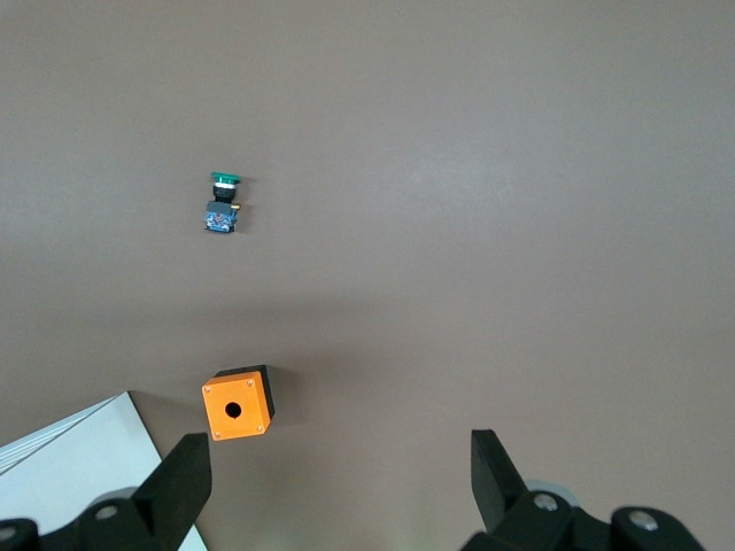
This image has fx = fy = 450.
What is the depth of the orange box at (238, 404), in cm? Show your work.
Actual size ≈ 9.2 cm
Edges: (232, 370), (244, 437)
Apparent size = sqrt((244 - 232)^2 + (437 - 370)^2) = 68 px
Distance from the camera = focal length * actual size / apparent size = 450 * 9.2 / 68 = 60.9 cm
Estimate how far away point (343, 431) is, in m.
0.654
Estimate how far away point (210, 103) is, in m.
0.604
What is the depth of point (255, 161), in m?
0.612
